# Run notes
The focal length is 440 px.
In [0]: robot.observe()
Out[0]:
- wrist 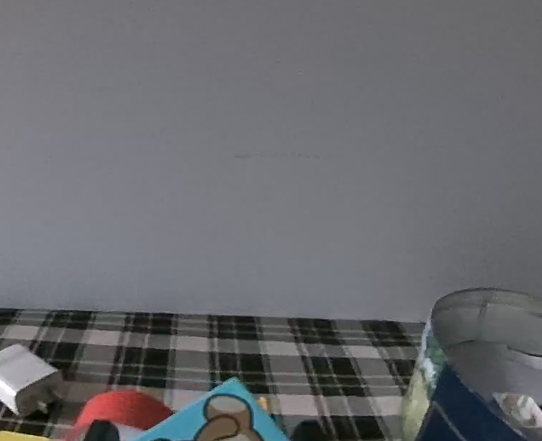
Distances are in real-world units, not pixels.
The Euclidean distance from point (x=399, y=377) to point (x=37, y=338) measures 11.3 inches.
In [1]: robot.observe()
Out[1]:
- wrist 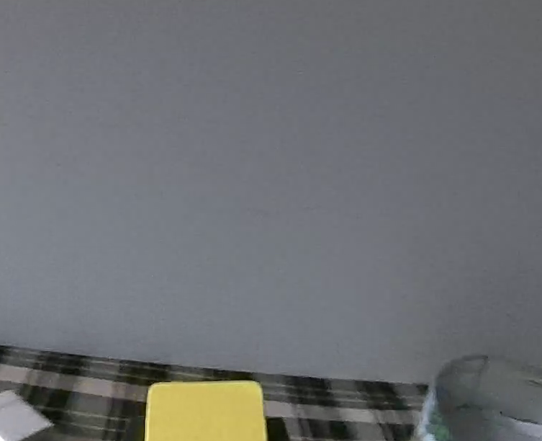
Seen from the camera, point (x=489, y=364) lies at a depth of 13.4 inches.
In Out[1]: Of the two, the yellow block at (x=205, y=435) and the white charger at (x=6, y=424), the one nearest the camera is the yellow block.
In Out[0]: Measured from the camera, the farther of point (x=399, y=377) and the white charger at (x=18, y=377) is point (x=399, y=377).
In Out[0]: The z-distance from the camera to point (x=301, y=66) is 13.2 inches.
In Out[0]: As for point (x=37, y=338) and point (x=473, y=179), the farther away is point (x=473, y=179).
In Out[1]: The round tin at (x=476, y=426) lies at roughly 12.6 inches from the camera.
